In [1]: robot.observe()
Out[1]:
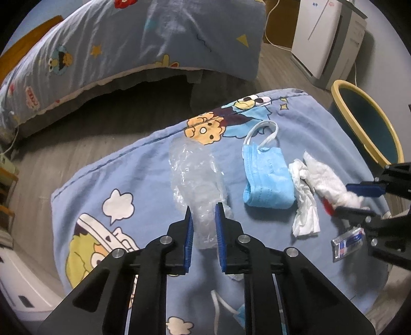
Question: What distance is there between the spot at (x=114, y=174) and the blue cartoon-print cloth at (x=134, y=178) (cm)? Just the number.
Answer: 3.1

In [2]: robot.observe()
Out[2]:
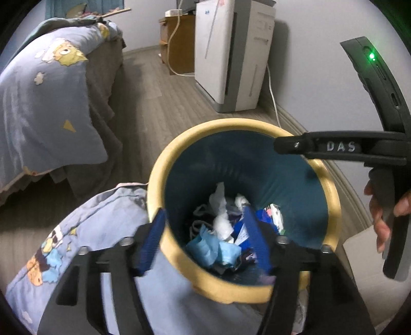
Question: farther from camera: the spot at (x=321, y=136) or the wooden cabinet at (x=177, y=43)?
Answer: wooden cabinet at (x=177, y=43)

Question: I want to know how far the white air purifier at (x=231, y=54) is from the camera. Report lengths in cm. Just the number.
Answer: 50.2

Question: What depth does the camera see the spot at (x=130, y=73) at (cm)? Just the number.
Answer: 113.4

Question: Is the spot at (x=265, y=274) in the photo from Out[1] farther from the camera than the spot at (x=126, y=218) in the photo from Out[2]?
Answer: no

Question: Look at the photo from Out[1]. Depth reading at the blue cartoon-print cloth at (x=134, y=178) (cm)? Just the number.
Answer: 17.9

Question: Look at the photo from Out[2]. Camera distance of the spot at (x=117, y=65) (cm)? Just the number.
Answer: 93.3

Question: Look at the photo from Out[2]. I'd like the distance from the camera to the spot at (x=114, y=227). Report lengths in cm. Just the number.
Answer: 15.9

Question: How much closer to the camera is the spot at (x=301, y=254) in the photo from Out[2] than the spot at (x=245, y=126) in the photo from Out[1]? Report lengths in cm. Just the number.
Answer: 13.9

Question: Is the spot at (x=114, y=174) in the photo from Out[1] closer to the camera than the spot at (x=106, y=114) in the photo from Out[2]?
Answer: yes

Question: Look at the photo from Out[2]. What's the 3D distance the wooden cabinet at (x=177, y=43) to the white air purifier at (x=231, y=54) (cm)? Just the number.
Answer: 65.1

